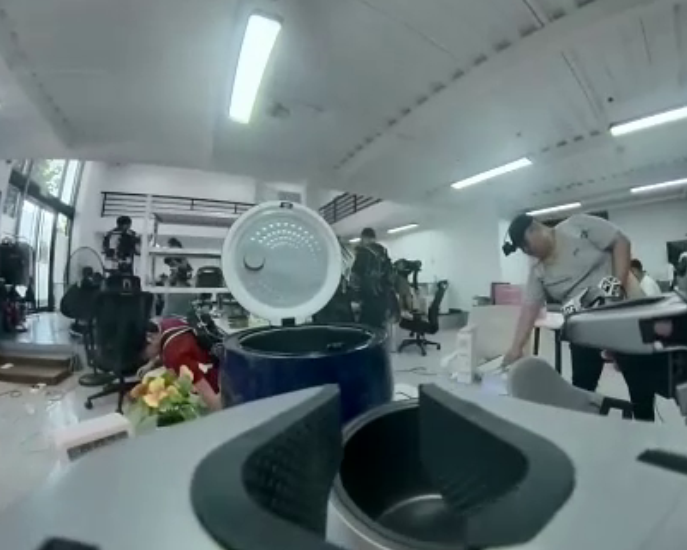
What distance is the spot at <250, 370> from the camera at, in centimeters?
34.2 centimeters.
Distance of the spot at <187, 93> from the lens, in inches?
76.1 inches.
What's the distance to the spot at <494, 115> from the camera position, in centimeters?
227.4 centimeters.
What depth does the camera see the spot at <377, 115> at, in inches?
101.2 inches.
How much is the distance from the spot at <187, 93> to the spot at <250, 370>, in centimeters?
275.4 centimeters.
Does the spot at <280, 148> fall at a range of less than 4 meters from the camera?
Yes.
